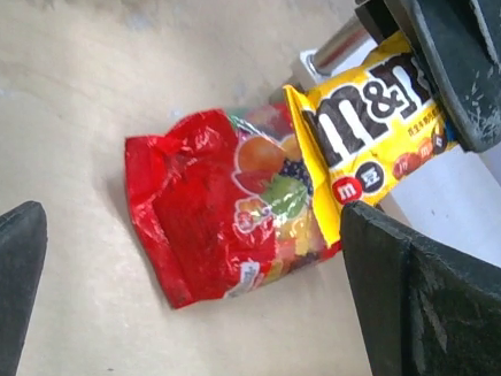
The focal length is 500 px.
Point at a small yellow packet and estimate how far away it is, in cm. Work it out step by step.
Pixel: (374, 129)
Edge pixels: (306, 166), (437, 103)
Apparent size = sqrt((437 - 306)^2 + (166 - 103)^2) = 145 px
Real size: about 6.1 cm
Depth = focal length * real size / apparent size = 500 * 6.1 / 145 = 21.0 cm
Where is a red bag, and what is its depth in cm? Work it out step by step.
Pixel: (218, 181)
Edge pixels: (190, 115), (256, 287)
Apparent size = sqrt((256 - 190)^2 + (287 - 115)^2) = 184 px
Real size: about 13.5 cm
Depth = focal length * real size / apparent size = 500 * 13.5 / 184 = 36.7 cm
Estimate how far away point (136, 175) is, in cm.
36.2
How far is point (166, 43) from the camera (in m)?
0.492
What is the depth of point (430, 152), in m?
0.204
